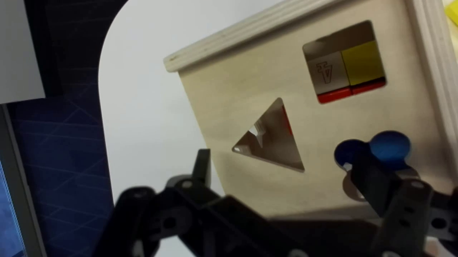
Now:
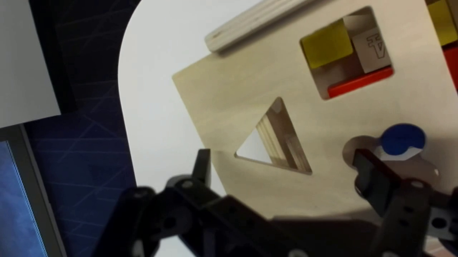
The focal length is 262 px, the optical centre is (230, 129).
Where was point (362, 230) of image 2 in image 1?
on the gripper
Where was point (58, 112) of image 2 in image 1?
[43, 95]
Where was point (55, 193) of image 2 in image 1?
[35, 176]
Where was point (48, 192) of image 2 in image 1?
[27, 175]
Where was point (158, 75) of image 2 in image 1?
[136, 76]
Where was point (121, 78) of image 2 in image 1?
[101, 75]
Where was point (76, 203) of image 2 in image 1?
[55, 187]
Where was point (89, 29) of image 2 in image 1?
[81, 14]
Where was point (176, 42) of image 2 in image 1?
[154, 47]
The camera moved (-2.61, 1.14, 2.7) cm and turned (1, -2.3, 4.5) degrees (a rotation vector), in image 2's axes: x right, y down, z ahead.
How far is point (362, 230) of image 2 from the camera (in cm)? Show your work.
In image 1: it moves with the camera, so can't triangulate
Depth by eye ≈ 9.1 cm
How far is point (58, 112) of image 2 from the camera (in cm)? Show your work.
In image 1: (43, 95)
Lens distortion: small
Without the rotation = (43, 95) rotated by (-1, 2.3, -4.5) degrees = (57, 114)
Parallax in y = 114 − 112 = 2 px, too small to triangulate
Depth by eye ≈ 140.6 cm
